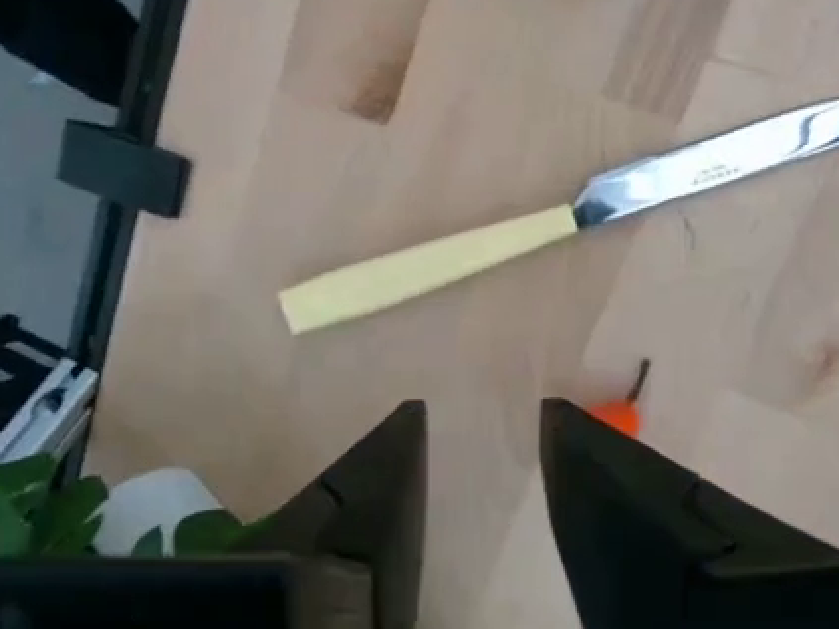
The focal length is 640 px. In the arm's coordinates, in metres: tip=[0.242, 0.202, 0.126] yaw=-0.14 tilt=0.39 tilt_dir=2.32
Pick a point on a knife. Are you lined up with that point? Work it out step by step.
Knife: at (784, 139)
Spot straight below the gripper: (556, 329)
Offset right in the picture ≈ 0.069 m
Offset up in the picture ≈ 0.063 m
Picture right, in the arm's axes = (cos(yaw), sin(yaw)) = (cos(-0.14), sin(-0.14)) = (0.990, -0.140)
Picture up, in the arm's axes = (-sin(yaw), cos(yaw)) = (0.140, 0.990)
Move = offset right × picture right + offset up × picture up = 0.069 × (0.990, -0.140) + 0.063 × (0.140, 0.990) = (0.077, 0.053) m
Target = tip + move = (0.242, 0.202) + (0.077, 0.053) = (0.319, 0.255) m
Distance to move = √(0.077² + 0.053²) = 0.093 m
Lined up (within 0.02 m)? 0.093 ≥ 0.02, so no
